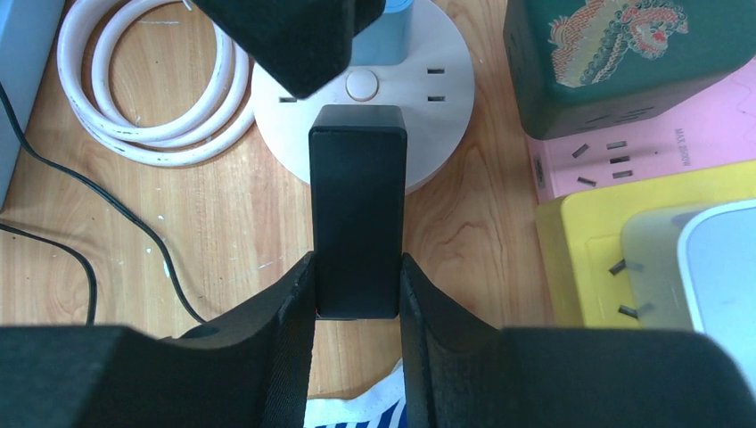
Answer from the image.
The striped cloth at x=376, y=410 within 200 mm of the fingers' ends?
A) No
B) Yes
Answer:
B) Yes
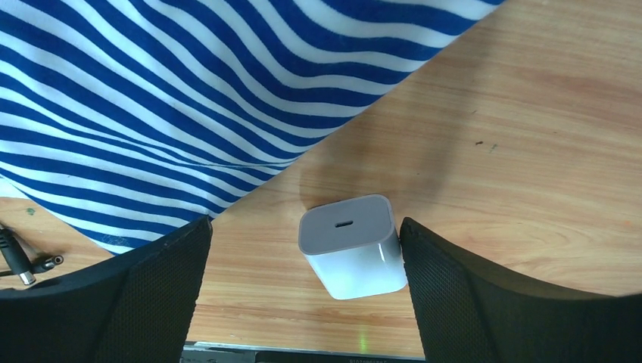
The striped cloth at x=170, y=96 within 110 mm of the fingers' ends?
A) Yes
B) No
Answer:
A) Yes
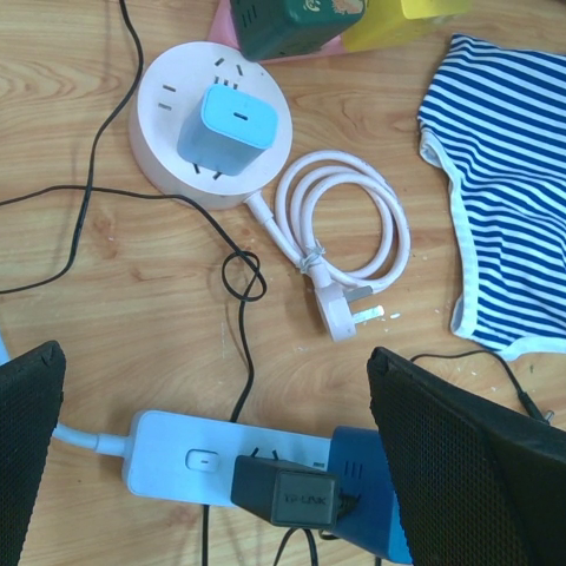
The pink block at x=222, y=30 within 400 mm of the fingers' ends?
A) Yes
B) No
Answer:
A) Yes
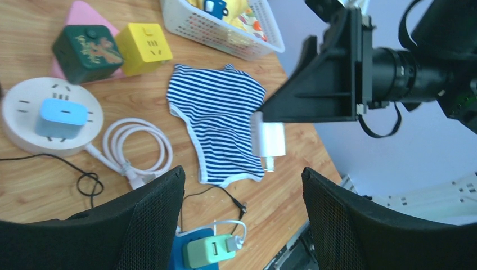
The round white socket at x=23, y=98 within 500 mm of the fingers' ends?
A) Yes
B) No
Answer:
A) Yes
